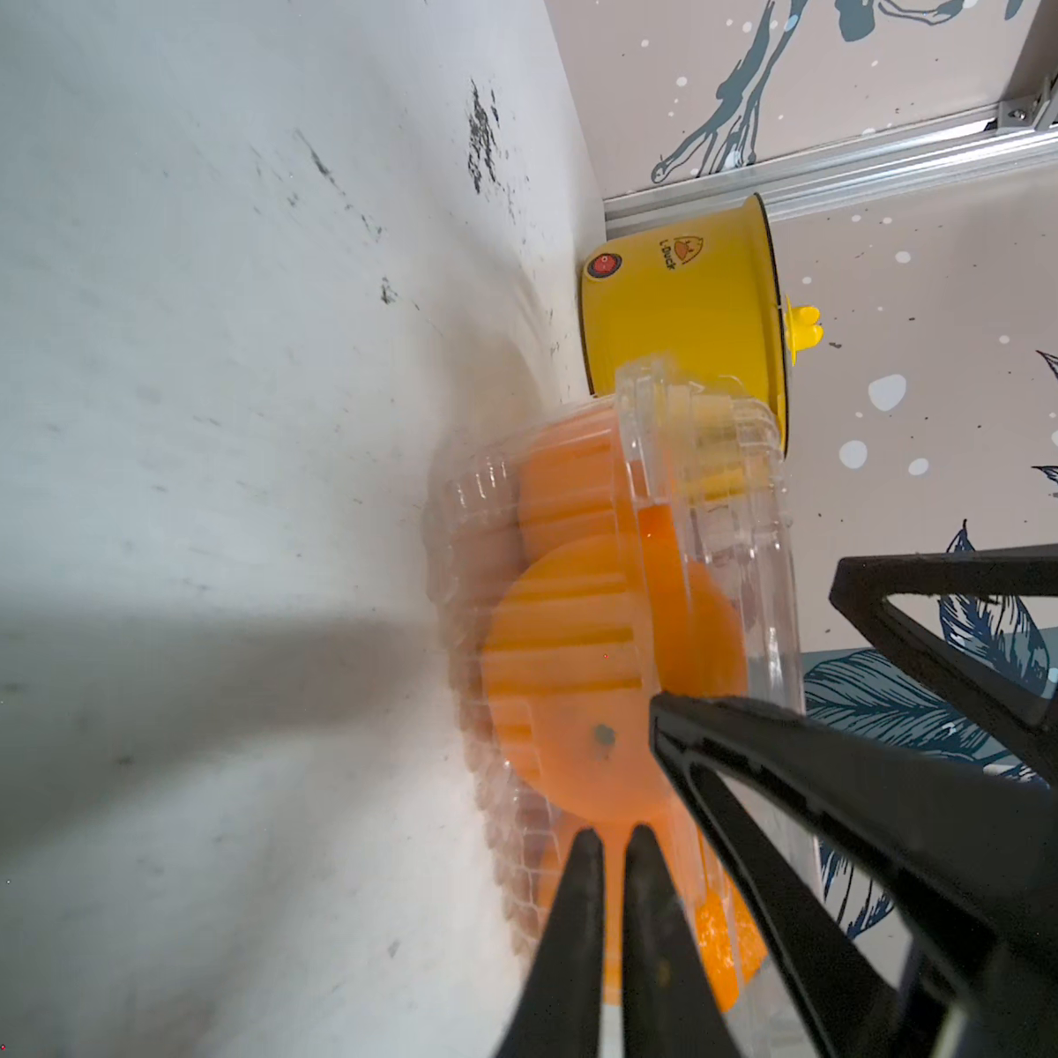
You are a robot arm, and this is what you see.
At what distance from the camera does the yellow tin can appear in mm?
358 mm
